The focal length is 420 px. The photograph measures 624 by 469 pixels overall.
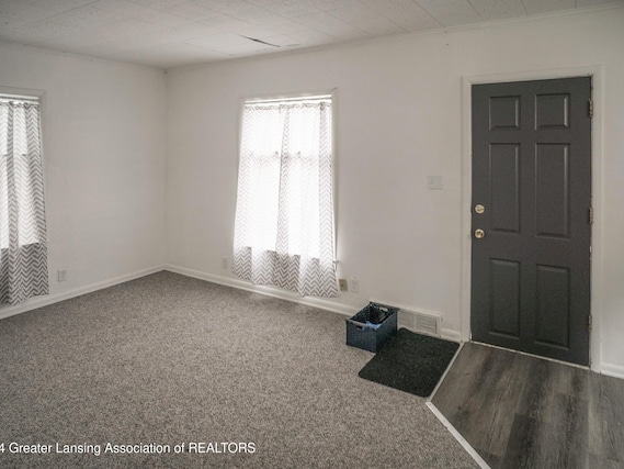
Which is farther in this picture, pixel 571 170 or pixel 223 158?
pixel 223 158

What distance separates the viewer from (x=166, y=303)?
13.8ft

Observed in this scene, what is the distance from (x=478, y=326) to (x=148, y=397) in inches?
94.9

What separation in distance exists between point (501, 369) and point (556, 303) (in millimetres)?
613

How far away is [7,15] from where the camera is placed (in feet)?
9.96

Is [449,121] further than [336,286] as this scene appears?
No

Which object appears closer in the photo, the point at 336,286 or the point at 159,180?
the point at 336,286

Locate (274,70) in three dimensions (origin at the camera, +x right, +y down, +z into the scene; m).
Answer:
(-0.37, -1.62, 4.19)

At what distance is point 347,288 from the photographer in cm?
392

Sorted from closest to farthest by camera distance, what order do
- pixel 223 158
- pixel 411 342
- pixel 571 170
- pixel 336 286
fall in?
1. pixel 571 170
2. pixel 411 342
3. pixel 336 286
4. pixel 223 158

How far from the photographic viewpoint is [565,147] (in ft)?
9.26

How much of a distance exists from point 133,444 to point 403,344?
1.98 meters

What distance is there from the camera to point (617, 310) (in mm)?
2735

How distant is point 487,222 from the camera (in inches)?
124

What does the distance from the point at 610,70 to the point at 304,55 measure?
246 centimetres

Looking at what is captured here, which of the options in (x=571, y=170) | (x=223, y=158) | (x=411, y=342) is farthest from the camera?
(x=223, y=158)

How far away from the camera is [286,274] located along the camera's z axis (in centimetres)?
428

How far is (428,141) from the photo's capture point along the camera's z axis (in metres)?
3.36

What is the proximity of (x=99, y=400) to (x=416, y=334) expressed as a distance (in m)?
2.32

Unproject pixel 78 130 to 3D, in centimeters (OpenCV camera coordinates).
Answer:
(-236, -105, 433)

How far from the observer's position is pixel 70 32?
3.45 metres

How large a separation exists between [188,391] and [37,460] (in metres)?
0.81

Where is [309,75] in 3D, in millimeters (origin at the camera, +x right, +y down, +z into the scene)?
(-18, -1487, 3940)
